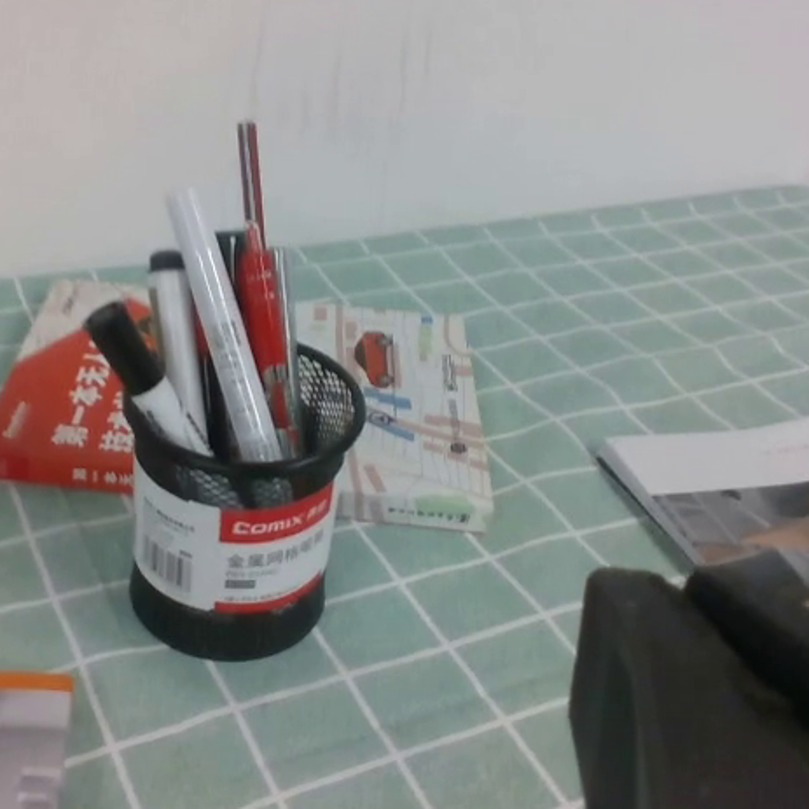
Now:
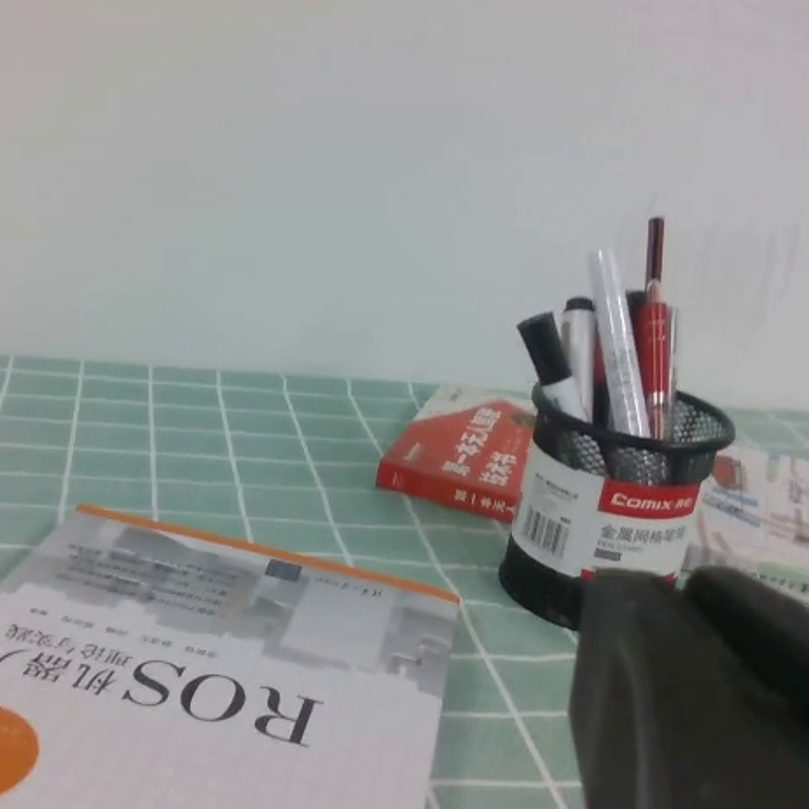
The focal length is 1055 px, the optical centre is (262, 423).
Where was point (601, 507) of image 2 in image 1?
[223, 538]
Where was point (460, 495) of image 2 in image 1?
[79, 474]
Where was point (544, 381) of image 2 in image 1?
[134, 391]
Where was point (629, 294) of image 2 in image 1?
[225, 239]
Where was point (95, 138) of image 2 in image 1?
out of view
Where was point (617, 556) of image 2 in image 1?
[251, 583]
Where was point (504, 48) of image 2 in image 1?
out of view
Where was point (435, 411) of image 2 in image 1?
[45, 337]
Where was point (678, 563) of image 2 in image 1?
[324, 557]
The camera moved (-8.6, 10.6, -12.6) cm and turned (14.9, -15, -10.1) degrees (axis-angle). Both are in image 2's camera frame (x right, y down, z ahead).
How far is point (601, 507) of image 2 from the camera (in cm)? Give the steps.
In image 1: (223, 538)
Lens distortion: small
With the camera's turn undone = (223, 538) rotated by (-14.9, 15, 10.1) degrees = (462, 853)
Parallax in y = 853 - 507 = 346 px
Pixels from centre = 853 - 423 = 430 px
Depth = (focal length * move down - pixels from centre * move ahead) / parallax = (1055 * 10.6 - 430 * (-12.6)) / 346 = (11183 - (-5418)) / 346 = 16601 / 346 = 48.0 cm
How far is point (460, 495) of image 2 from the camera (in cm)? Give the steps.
In image 1: (79, 474)
Lens distortion: small
With the camera's turn undone = (79, 474) rotated by (-14.9, 15, 10.1) degrees = (324, 747)
Parallax in y = 747 - 495 = 252 px
Pixels from centre = 747 - 423 = 324 px
Depth = (focal length * move down - pixels from centre * move ahead) / parallax = (1055 * 10.6 - 324 * (-12.6)) / 252 = (11183 - (-4082.4)) / 252 = 15265.4 / 252 = 60.6 cm
